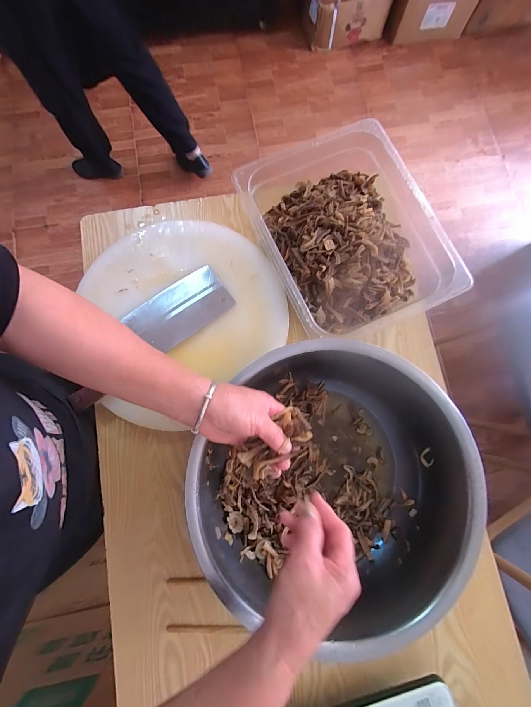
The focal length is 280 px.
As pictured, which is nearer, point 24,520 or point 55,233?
point 24,520

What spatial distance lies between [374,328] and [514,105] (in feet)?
6.755

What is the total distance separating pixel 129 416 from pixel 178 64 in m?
1.828

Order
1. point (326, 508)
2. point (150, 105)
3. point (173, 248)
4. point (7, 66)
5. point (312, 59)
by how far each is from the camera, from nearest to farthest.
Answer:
point (326, 508) < point (173, 248) < point (150, 105) < point (7, 66) < point (312, 59)

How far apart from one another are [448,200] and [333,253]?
134.7 centimetres

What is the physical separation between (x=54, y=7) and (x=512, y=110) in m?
2.052

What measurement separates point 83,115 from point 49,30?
0.972 ft

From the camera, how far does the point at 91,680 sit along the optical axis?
1.702 ft

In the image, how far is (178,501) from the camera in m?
0.454

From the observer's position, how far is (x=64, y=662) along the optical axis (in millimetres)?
573

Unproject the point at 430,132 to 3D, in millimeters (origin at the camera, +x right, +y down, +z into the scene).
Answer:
(844, -1134, 1440)

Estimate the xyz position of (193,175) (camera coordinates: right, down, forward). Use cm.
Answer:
(-33.7, -83.1, 131.2)

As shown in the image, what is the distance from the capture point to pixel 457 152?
1423mm

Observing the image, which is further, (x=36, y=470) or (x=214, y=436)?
(x=214, y=436)

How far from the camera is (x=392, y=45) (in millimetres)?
1601

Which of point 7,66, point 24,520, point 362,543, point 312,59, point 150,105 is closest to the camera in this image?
point 24,520

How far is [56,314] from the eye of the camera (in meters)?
0.264

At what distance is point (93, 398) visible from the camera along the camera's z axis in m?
0.446

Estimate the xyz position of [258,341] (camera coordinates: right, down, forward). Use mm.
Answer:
(-12, -20, 467)

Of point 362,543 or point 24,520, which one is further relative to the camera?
point 362,543

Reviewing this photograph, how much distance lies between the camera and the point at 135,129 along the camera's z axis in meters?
1.394

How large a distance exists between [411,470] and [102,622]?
81.8 cm

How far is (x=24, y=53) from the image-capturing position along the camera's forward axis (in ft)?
2.950
